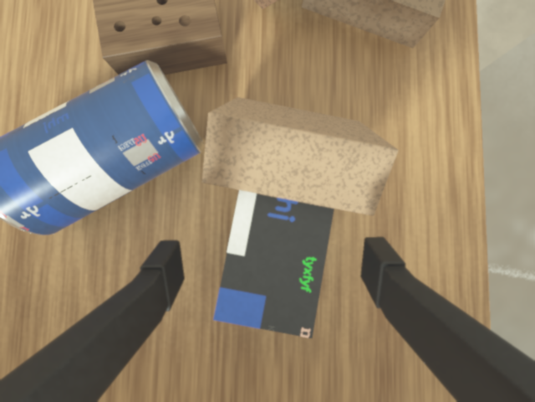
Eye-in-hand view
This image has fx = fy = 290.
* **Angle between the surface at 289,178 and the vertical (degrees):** 60
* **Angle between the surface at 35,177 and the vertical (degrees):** 70
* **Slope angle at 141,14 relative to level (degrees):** 0
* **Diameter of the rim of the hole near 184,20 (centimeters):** 0.8
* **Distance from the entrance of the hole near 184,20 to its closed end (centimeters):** 0.3
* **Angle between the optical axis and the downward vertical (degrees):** 5
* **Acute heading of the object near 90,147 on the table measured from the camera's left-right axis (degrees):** 30
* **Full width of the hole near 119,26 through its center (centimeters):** 0.8
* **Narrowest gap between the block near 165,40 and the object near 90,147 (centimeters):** 1.4
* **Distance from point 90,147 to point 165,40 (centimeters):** 9.4
